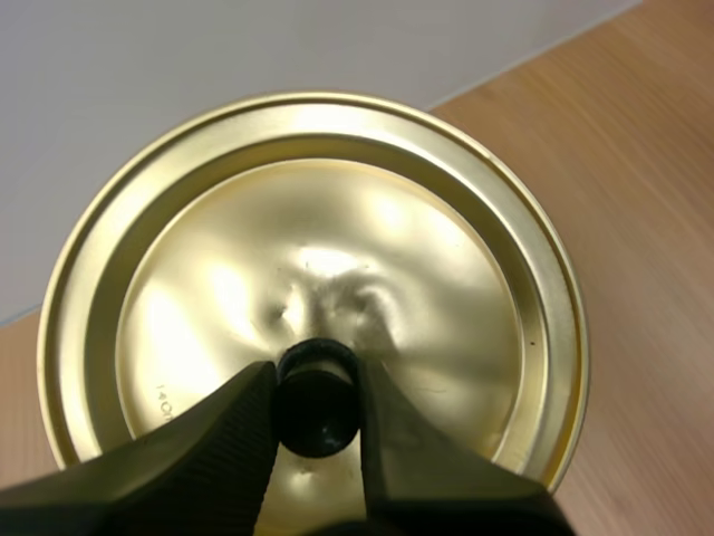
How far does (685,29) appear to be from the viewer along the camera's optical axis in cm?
36.4

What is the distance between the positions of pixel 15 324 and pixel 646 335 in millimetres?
518

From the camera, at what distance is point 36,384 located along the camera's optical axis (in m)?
0.366

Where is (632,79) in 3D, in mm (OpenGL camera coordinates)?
(222, 156, -357)

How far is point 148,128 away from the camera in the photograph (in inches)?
11.31

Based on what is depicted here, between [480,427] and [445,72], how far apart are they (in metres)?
0.308

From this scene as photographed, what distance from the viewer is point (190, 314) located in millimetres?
154

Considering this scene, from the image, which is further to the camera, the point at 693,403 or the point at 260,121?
the point at 693,403

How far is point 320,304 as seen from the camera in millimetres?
154

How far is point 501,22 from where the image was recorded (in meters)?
0.344

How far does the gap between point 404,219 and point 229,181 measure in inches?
2.55

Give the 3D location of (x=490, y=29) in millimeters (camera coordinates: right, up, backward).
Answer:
(100, 190, -345)

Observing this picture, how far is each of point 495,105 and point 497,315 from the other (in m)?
0.278

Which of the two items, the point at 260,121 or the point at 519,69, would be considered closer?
the point at 260,121

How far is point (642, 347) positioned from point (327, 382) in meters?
0.259

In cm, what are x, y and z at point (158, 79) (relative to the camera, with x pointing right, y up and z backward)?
(-12.5, 11.4, -26.1)

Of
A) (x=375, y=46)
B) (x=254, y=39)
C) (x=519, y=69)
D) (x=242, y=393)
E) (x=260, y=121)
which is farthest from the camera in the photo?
(x=519, y=69)

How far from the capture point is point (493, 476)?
2.34 inches

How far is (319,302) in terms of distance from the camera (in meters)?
0.154

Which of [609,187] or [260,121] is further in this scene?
[609,187]

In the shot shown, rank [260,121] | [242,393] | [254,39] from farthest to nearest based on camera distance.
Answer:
[254,39] → [260,121] → [242,393]

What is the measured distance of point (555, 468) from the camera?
0.143m

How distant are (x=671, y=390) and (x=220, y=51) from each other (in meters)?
0.352
